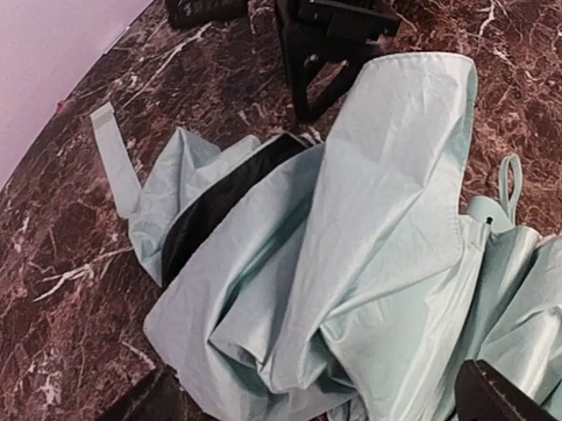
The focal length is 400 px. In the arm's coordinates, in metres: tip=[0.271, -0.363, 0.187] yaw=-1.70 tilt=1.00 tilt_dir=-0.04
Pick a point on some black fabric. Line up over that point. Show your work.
Black fabric: at (200, 219)
Going straight down, the gripper lands at: (348, 397)
Error right in the image: about -0.085 m
Error up in the image: about 0.104 m
Image right, in the arm's axes = (cos(yaw), sin(yaw)) = (cos(-1.70), sin(-1.70)) = (-0.129, -0.992)
Image up, in the arm's axes = (-sin(yaw), cos(yaw)) = (0.992, -0.129)
Move = error right * image right + error up * image up = -0.085 * (-0.129, -0.992) + 0.104 * (0.992, -0.129) = (0.114, 0.071) m
Target = tip + move = (0.271, -0.363) + (0.114, 0.071) = (0.385, -0.292) m
Distance to move = sqrt(0.114^2 + 0.071^2) = 0.134 m
Lined up before the move (within 0.02 m)? 0.134 >= 0.02, so no
